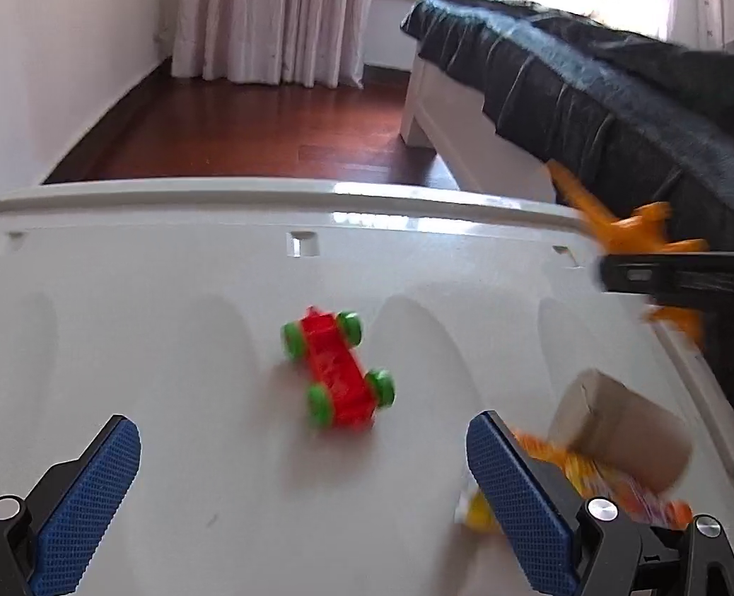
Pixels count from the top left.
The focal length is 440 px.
* **the surface at 107,136–the surface at 75,235 distance (inches):** 42.7
* **the surface at 342,507 depth from viewpoint (inches):** 6.8
* **which farther the surface at 340,90 or the surface at 385,191:** surface at 340,90
* **closer to viewer the surface at 75,235 vs the surface at 114,308:** surface at 114,308
* **additional distance the surface at 107,136 beyond the surface at 71,110 (inches):** 9.3
